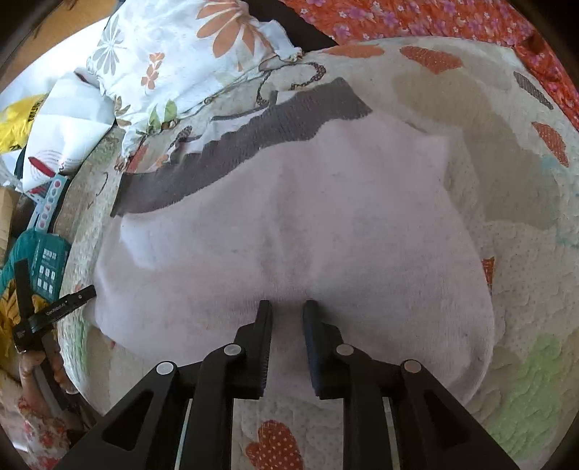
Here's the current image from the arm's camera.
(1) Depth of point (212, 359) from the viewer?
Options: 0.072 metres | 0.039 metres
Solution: 0.072 metres
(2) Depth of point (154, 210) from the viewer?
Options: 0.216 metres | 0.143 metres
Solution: 0.216 metres
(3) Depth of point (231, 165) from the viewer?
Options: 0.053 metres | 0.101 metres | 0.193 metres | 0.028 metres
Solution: 0.193 metres
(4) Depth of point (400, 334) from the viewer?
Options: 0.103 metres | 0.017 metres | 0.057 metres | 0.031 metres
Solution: 0.103 metres
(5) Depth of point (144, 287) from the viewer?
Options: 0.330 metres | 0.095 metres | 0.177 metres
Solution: 0.177 metres
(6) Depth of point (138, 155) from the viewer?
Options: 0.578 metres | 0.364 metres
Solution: 0.364 metres
